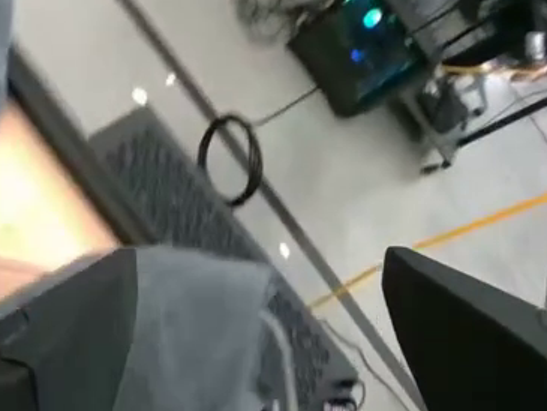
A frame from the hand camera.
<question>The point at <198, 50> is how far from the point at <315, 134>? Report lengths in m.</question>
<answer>0.660</answer>
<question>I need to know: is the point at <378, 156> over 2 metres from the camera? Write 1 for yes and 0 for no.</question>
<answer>1</answer>
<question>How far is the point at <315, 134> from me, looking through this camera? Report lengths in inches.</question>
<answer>87.4</answer>
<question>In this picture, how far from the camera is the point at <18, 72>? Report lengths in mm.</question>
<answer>311</answer>
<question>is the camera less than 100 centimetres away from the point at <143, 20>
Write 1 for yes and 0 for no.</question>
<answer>0</answer>
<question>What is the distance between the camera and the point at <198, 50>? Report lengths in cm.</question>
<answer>187.5</answer>
